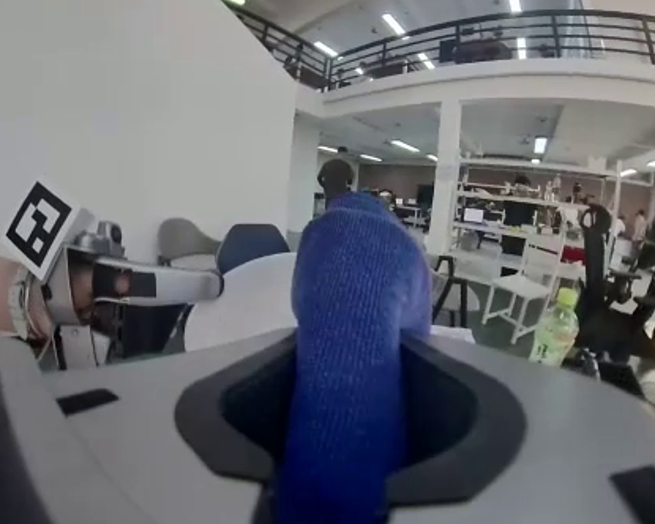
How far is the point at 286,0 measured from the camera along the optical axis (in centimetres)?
378.7

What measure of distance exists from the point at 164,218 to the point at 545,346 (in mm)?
1916

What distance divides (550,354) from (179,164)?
6.407ft

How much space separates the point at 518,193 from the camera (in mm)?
2257

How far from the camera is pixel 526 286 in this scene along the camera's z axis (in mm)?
1592

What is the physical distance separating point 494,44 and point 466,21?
0.528m

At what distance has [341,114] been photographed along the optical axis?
3.470 metres

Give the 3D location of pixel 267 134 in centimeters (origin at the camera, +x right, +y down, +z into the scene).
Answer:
(-53.8, -106.7, 183.2)

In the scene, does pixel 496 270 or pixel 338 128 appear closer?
pixel 496 270

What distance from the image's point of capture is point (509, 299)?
2312 mm

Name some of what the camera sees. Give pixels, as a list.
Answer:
- cloth [349, 283]

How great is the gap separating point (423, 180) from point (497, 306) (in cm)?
506.5

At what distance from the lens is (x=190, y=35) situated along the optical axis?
3.569 ft

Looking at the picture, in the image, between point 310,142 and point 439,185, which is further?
point 310,142

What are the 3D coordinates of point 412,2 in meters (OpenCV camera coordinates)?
(1.784, -5.613, 3.090)

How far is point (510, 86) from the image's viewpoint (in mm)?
1773

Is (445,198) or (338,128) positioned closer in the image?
(445,198)

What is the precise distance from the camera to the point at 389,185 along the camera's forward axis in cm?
635.1
